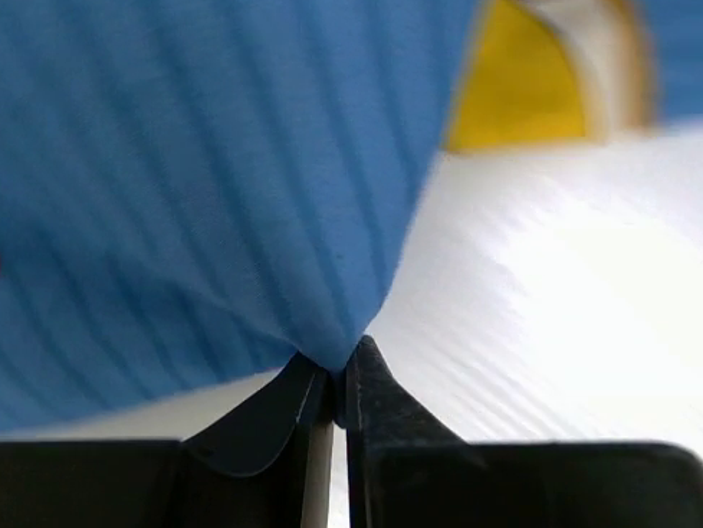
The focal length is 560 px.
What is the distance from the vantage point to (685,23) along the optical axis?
0.146 m

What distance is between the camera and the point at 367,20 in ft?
0.489

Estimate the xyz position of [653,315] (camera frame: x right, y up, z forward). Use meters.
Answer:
(0.088, -0.015, 0.162)

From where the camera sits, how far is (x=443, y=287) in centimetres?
16.2

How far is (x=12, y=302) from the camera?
0.168 meters

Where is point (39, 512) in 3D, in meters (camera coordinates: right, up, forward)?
(-0.018, -0.014, 0.031)

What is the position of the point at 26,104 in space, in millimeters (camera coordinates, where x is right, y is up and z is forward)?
(-89, 44, 156)

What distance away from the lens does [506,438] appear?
0.166m

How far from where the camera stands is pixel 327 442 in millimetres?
119

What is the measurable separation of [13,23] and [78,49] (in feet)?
0.060

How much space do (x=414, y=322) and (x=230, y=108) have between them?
78mm

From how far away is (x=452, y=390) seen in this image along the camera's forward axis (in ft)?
0.542

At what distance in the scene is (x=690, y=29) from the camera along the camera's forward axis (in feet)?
0.480

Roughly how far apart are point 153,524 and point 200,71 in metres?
0.136

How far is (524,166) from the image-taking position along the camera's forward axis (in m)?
0.158

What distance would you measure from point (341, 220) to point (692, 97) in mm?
102

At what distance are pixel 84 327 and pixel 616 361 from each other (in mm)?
158

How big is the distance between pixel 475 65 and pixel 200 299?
0.100m
